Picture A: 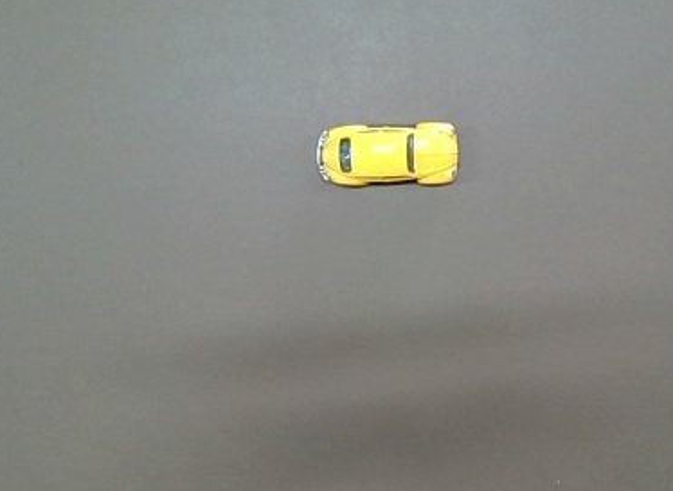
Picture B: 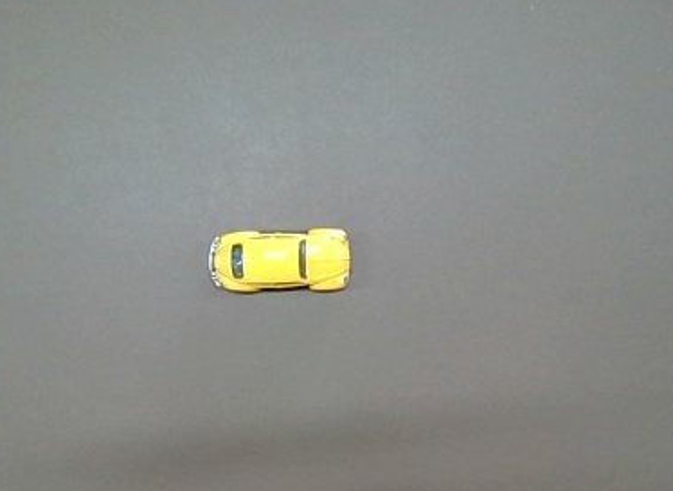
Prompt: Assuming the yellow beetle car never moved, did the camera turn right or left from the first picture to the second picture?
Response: right

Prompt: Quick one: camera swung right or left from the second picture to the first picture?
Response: left

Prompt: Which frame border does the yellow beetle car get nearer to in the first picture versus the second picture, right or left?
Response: right

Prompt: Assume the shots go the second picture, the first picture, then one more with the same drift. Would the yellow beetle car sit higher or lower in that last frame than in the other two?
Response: higher

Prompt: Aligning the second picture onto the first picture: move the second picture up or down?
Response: up

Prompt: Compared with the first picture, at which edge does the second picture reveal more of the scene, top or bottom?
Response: top

